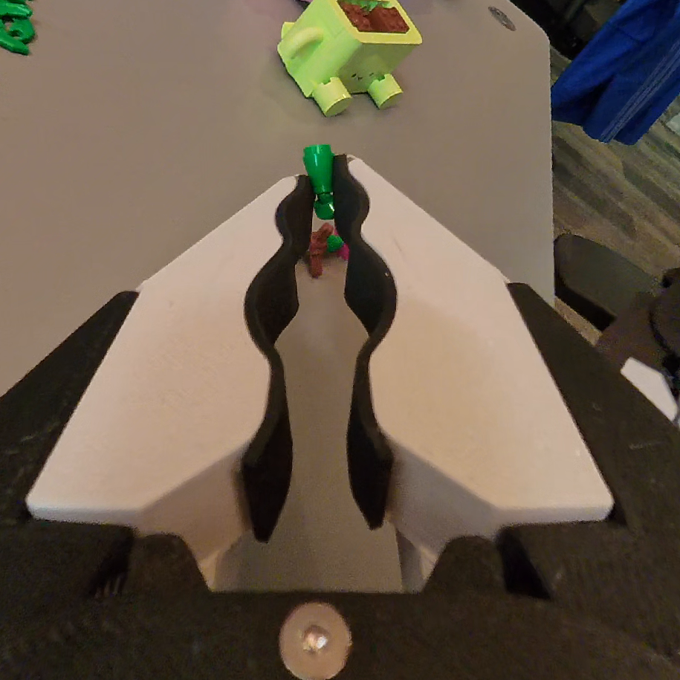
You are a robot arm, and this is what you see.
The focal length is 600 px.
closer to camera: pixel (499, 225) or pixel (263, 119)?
Pixel (263, 119).
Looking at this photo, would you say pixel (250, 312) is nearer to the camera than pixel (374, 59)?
Yep.
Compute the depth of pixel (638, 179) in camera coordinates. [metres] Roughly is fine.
Roughly 2.73 m.
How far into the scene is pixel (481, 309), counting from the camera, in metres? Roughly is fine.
Roughly 0.09 m.
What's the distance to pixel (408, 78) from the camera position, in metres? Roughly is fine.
Roughly 0.36 m.
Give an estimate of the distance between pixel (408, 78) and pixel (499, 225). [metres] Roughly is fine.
Roughly 0.12 m.
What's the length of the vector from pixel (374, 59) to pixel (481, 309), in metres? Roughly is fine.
Roughly 0.23 m.
